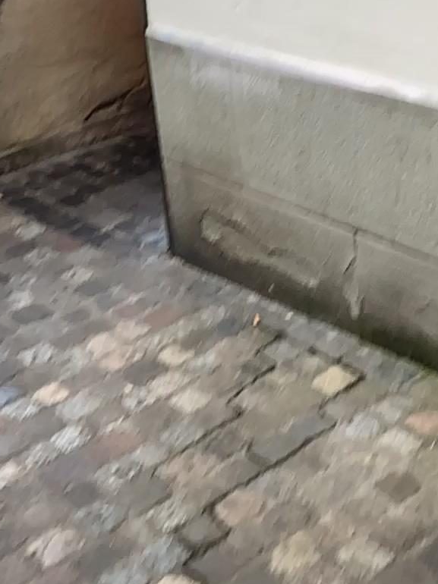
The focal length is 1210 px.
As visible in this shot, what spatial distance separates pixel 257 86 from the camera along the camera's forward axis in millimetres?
3055

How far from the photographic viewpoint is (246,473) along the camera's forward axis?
2600 millimetres

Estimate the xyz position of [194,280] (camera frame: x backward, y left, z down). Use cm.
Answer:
(-350, 7, -4)

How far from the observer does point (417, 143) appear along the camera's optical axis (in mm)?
2672

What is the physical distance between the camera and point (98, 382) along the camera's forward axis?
3034mm

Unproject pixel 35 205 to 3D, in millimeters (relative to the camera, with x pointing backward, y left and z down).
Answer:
(-4119, 618, -291)

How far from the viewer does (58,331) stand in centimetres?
331

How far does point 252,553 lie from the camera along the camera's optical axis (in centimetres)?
238

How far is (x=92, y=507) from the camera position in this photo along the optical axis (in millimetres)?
2581

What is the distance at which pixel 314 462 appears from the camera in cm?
260

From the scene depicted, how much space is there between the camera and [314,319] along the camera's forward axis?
125 inches
